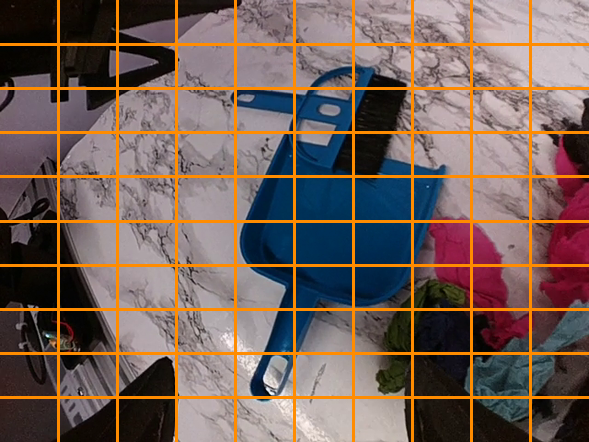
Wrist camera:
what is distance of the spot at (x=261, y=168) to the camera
0.257 metres
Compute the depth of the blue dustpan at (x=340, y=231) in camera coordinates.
0.218 metres
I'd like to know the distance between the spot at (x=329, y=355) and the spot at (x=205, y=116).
0.243 metres
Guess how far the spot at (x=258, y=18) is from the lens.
0.334 metres
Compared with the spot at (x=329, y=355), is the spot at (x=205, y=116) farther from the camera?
yes
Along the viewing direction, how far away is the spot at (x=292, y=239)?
0.226 metres
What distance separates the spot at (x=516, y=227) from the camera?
0.180 metres
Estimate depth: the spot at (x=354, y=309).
0.199 metres
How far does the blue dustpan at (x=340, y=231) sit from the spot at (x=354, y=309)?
0.054 metres
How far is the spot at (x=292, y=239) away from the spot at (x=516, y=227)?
0.162 metres
